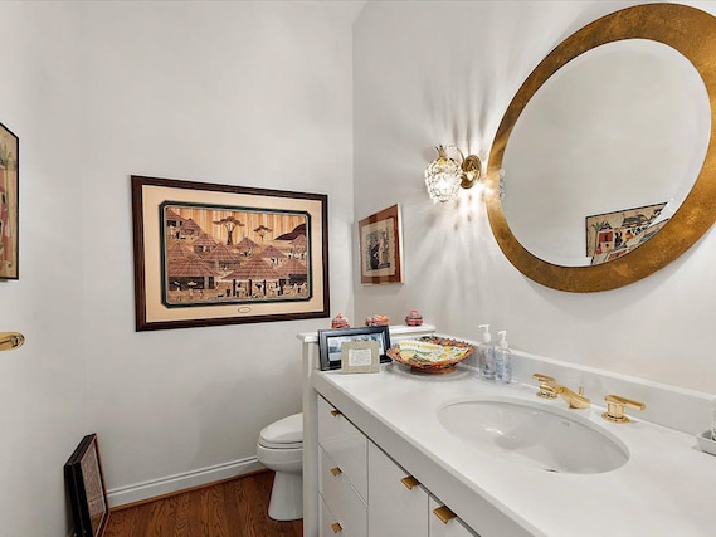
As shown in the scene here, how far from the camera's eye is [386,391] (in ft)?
3.98

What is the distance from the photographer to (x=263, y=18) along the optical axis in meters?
2.46

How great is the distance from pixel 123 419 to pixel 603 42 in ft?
8.92

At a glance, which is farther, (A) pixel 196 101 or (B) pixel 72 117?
(A) pixel 196 101

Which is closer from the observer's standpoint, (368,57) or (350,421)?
(350,421)

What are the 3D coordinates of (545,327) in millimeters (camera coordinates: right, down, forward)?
(638, 201, 1254)

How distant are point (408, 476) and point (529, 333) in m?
0.69

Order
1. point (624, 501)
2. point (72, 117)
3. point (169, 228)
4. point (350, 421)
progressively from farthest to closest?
point (169, 228) > point (72, 117) > point (350, 421) > point (624, 501)

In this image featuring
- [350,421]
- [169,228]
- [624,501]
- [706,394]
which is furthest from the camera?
[169,228]

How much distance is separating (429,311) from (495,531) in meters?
1.26

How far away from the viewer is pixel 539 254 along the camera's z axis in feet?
4.08

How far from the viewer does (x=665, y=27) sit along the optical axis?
921 millimetres

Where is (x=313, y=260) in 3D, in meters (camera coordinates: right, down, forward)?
(-0.30, -0.05, 2.61)

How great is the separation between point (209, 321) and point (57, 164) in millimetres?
1087

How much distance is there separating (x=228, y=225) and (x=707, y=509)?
2.33 m

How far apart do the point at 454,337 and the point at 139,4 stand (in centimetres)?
253

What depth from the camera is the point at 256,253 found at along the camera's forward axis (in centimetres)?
243

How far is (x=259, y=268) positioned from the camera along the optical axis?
8.02ft

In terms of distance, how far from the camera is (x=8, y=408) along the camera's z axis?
1.19 meters

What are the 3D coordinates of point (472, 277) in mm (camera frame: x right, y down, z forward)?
(490, 37, 1583)

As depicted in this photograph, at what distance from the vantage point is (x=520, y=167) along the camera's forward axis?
133 centimetres

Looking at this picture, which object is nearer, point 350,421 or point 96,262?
point 350,421

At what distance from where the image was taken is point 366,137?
2.54 meters
